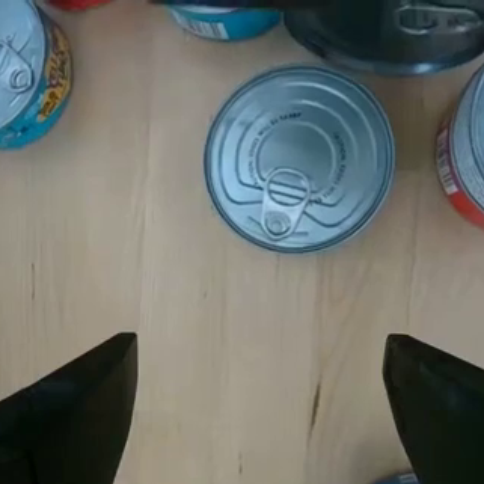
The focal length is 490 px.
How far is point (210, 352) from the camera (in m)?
0.265
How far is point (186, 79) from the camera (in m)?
0.262
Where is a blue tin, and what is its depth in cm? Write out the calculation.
Position in the image: (214, 23)
Endpoints: (176, 22), (273, 26)
Size in pixels = √((273 − 176)² + (26 − 22)²) = 97 px
Physical size ≈ 4.9 cm
Depth = focal length × physical size ÷ size in pixels = 490 × 4.9 ÷ 97 = 24.8 cm
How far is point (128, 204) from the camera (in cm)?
27.1
